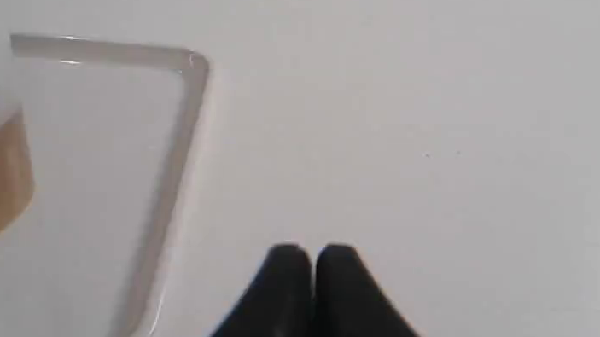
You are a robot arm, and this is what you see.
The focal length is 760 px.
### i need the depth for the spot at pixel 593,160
About 47.3 cm

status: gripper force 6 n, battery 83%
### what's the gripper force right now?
the gripper force is 6 n.

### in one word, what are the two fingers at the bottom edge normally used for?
gripping

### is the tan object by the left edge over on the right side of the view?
no, the tan object is at the left edge of the view.

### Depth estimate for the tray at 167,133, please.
About 44.5 cm

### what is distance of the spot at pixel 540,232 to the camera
About 41.1 cm

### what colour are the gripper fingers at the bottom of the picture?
the gripper fingers are black.

